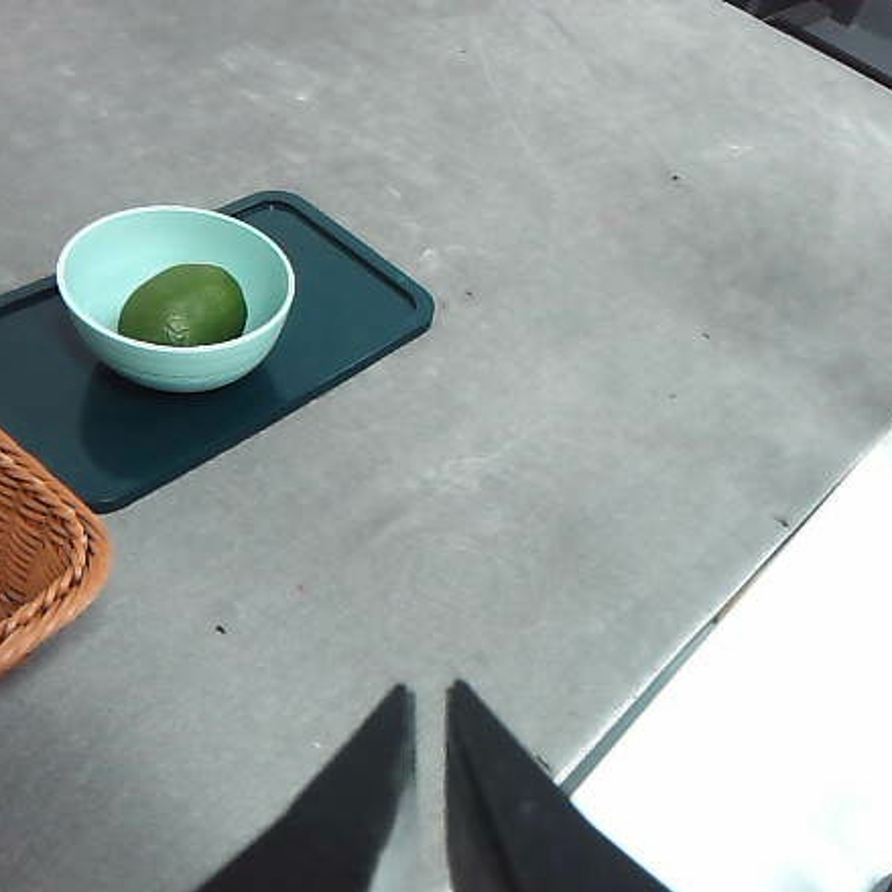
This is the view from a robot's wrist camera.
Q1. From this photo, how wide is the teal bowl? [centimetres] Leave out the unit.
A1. 11.8

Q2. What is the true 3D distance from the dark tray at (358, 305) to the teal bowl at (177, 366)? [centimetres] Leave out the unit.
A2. 14.9

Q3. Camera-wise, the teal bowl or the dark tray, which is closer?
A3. teal bowl

